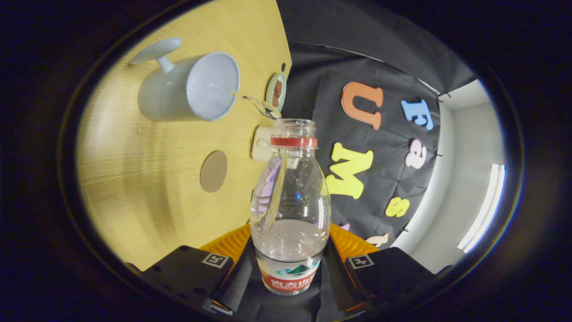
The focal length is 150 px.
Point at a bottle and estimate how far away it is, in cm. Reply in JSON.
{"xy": [291, 217], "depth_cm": 8.5}
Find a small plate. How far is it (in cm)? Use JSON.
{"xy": [279, 77], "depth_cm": 44.2}
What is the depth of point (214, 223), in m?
0.285
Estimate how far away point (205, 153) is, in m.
0.227
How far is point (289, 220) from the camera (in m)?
0.085
